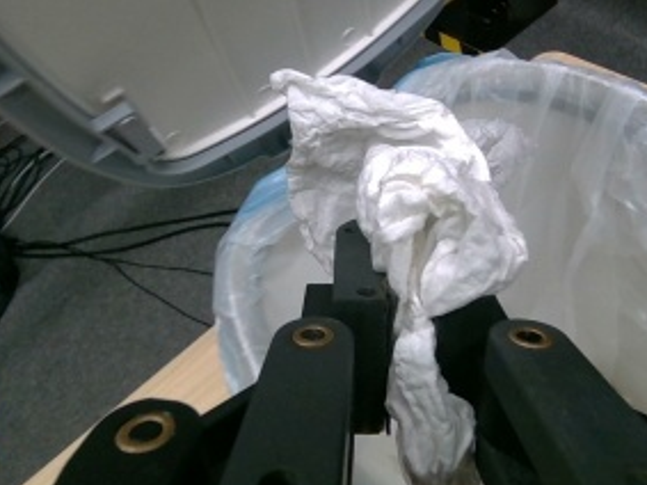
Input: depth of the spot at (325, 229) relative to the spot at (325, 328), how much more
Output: I'd say 4.4 centimeters.
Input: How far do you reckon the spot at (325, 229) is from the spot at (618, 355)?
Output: That's roughly 24.5 centimeters.
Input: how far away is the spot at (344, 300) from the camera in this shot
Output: Roughly 8.2 centimeters from the viewpoint.
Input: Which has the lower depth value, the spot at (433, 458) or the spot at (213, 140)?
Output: The closer one is the spot at (433, 458).
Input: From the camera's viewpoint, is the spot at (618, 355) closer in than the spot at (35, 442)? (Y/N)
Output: Y.
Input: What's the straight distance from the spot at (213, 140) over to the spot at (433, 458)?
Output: About 16.1 centimeters, straight-line.
